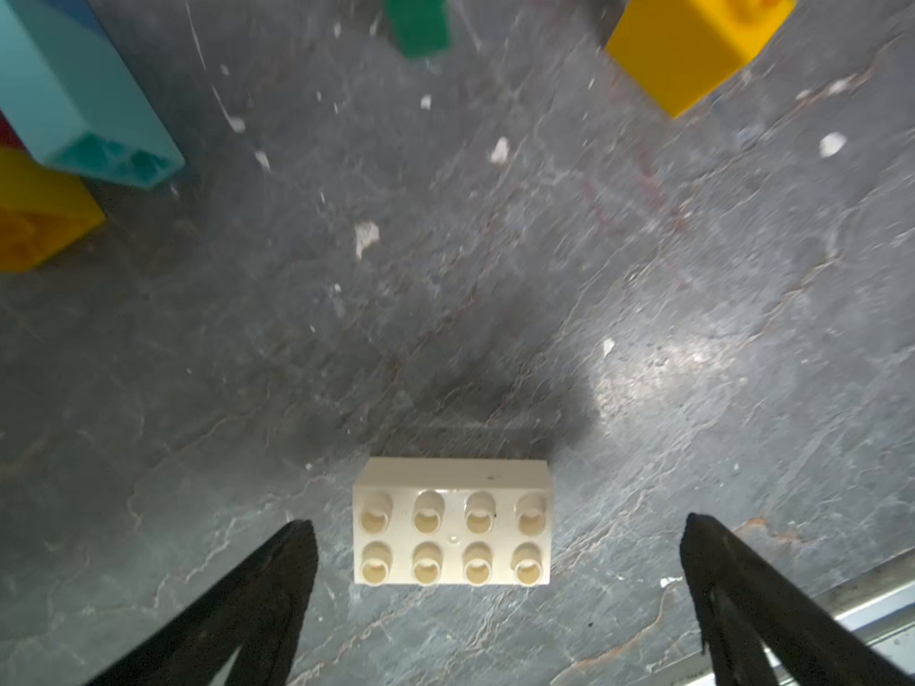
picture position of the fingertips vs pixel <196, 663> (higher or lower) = higher
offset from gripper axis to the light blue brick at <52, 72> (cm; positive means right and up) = -11, 10
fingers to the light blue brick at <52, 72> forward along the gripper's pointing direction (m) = 0.04
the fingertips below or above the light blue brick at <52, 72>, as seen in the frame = below
